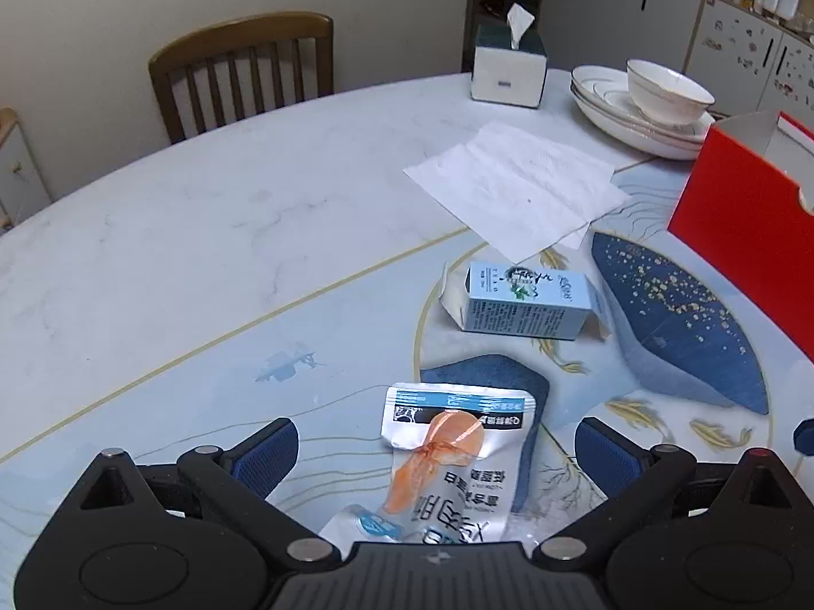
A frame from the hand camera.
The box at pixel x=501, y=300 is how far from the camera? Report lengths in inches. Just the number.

9.2

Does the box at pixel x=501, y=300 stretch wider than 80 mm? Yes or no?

no

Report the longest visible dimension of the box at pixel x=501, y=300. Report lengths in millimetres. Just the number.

100

